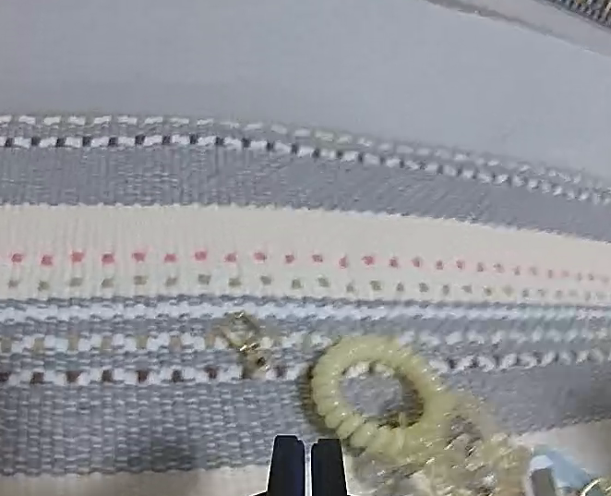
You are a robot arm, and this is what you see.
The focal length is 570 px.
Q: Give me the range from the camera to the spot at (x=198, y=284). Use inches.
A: The spot at (x=198, y=284) appears at a camera distance of 8.9 inches.
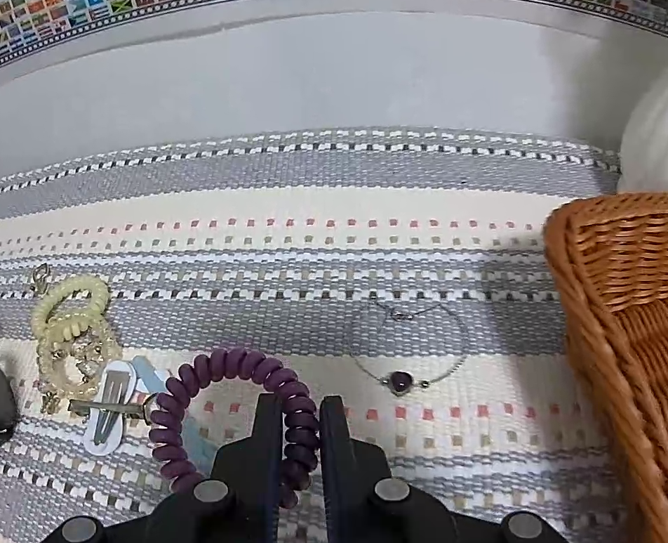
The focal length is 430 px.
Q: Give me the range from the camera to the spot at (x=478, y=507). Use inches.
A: The spot at (x=478, y=507) appears at a camera distance of 6.1 inches.
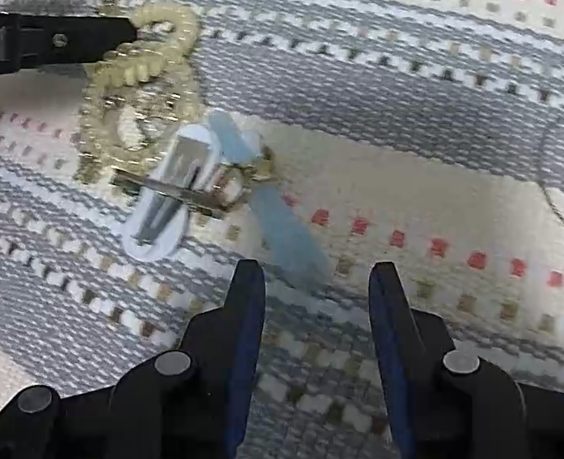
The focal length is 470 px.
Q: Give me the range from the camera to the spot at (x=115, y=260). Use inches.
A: The spot at (x=115, y=260) appears at a camera distance of 6.3 inches.
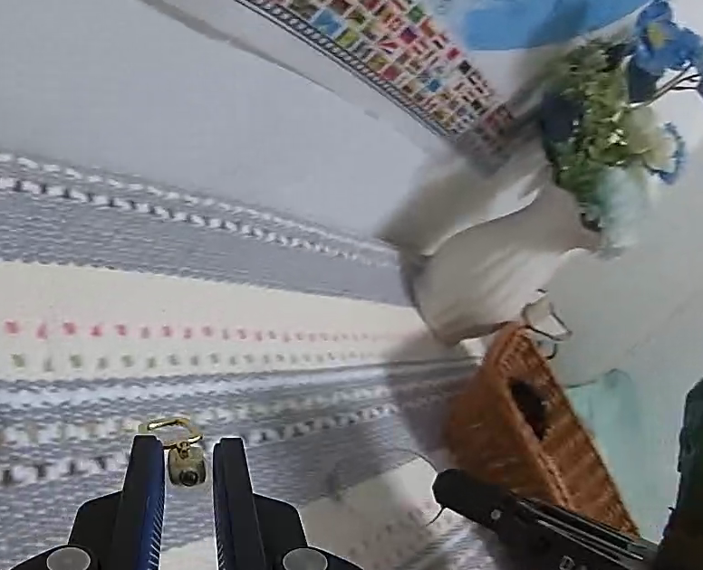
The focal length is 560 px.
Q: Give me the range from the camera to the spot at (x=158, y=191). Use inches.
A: The spot at (x=158, y=191) appears at a camera distance of 11.2 inches.
